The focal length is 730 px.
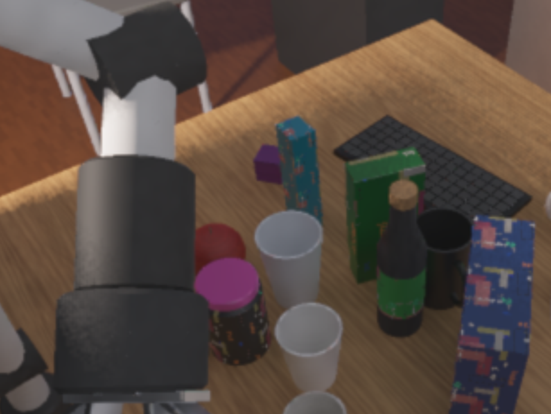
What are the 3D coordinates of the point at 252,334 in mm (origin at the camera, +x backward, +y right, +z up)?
(-882, -28, -152)

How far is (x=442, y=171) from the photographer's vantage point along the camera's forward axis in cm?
112.6

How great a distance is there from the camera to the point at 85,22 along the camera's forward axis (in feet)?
1.484

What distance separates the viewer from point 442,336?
919 mm

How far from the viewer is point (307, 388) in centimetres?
87.2

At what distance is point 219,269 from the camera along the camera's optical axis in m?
0.876

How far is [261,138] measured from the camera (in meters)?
1.252

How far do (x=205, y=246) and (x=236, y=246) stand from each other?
0.040m

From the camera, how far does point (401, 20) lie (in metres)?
2.285

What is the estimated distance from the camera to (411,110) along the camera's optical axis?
1.274 meters

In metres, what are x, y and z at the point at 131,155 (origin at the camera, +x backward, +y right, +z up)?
(-0.436, -0.080, 0.029)

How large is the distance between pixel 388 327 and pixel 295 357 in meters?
0.158

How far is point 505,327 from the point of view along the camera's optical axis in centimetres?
64.7

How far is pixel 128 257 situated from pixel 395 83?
996mm

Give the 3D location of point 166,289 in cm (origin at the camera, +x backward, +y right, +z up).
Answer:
(-41.7, -6.0, -4.6)
